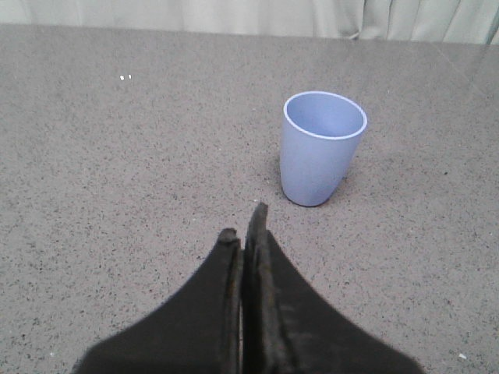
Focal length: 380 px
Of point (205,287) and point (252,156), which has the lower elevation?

point (252,156)

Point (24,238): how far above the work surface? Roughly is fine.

approximately 0 millimetres

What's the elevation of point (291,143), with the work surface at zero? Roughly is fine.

approximately 84 millimetres

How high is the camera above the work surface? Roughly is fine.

approximately 304 millimetres

